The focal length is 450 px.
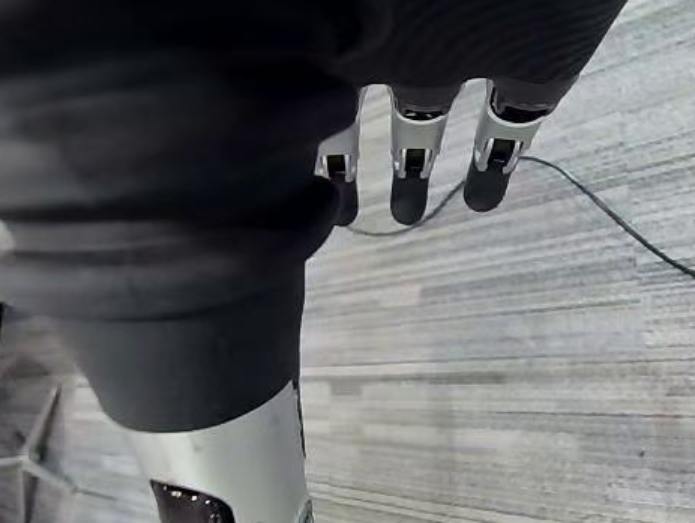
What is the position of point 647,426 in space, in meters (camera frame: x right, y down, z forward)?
(0.355, 0.194, 0.524)

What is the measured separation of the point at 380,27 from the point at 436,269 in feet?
2.230

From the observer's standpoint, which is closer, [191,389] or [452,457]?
[191,389]

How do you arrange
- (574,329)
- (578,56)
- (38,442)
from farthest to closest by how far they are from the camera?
(38,442), (574,329), (578,56)

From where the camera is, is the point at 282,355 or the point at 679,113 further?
the point at 679,113

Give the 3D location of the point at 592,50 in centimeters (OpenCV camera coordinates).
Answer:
(5.0, -4.3, 9.8)

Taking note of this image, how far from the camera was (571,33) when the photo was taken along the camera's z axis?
0.083 metres

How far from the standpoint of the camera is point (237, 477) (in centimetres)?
6.7

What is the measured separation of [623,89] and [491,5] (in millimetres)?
703

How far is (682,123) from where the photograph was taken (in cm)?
59.5

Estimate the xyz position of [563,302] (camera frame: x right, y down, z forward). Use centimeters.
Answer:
(29.0, 5.6, 61.2)

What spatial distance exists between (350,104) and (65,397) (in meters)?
1.677

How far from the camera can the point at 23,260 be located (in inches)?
2.03

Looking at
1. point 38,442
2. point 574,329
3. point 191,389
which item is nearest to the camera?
point 191,389

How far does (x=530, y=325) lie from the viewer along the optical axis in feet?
2.051

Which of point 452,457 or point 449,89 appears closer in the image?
point 449,89

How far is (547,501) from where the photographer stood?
0.555 m

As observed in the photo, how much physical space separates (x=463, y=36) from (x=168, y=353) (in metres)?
0.069

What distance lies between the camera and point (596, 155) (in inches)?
25.39

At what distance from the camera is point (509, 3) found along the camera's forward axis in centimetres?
7.3

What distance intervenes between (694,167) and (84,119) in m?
0.701

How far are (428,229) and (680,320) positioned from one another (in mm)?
362

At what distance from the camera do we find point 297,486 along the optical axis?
0.079 m
